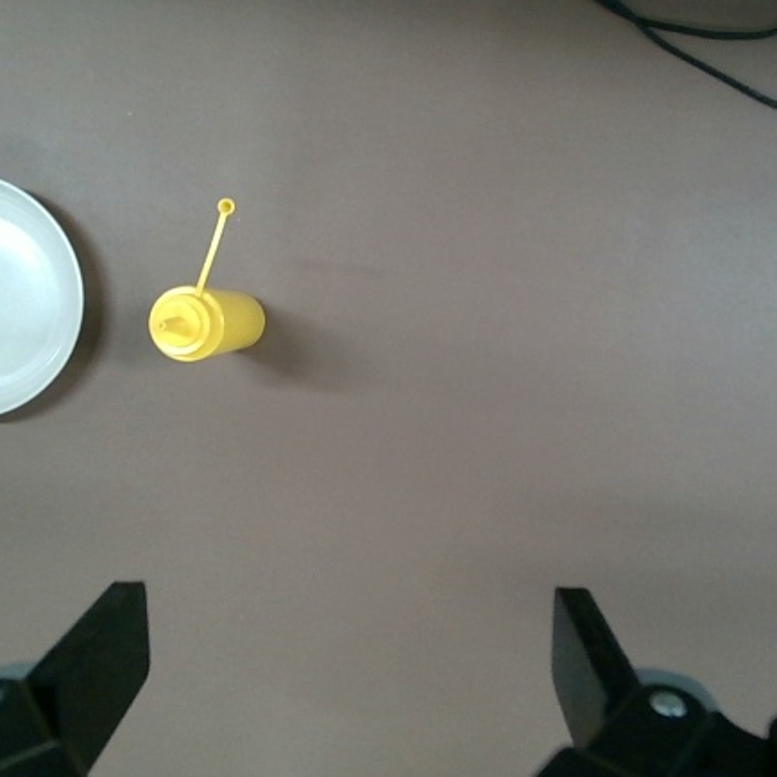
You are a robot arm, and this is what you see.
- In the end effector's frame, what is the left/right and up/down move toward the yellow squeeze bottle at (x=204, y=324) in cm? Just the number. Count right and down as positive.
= (-10.8, -4.4)
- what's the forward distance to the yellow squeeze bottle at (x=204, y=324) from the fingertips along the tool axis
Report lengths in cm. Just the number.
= 27.2
